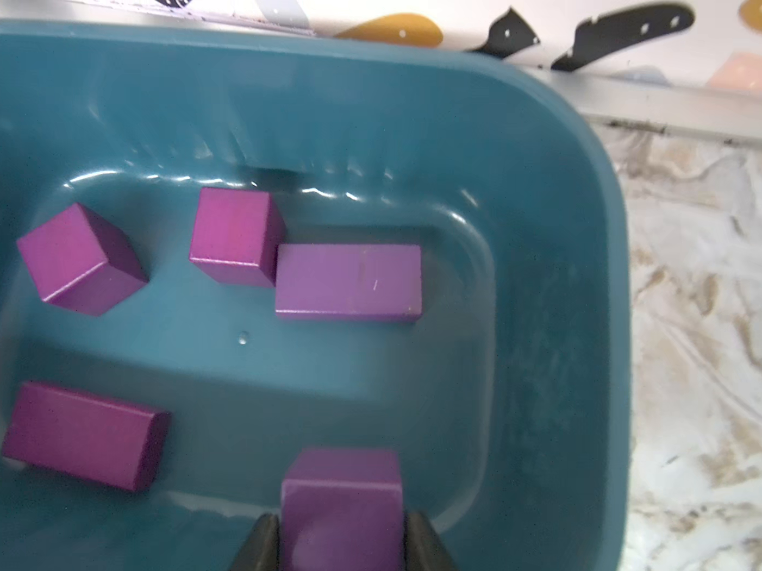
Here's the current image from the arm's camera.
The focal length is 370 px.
- Towing the purple cube located at (341, 487) and the purple brick located at (94, 438) away from the lens together, is the purple cube located at (341, 487) the trailing one? Return JSON.
- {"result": "yes"}
- If the image is given a quarter turn clockwise, would the purple brick located at (94, 438) end up below or above the purple cube located at (341, 487)? Return JSON.
- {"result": "above"}
- From which side of the photo should a sideways-moving cover start so that the purple brick located at (94, 438) stays visible longer than the purple cube located at (341, 487), right or left? Return JSON.
- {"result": "right"}
- Would the purple cube located at (341, 487) need a longer hook than the purple brick located at (94, 438) to pull it in to the camera? Return JSON.
- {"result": "no"}
- In photo terms, if a rope tied to the dark teal plastic storage bin located at (18, 118) is pulled rightwards, does the dark teal plastic storage bin located at (18, 118) move toward the centre or away from the centre? Return JSON.
- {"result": "toward the centre"}
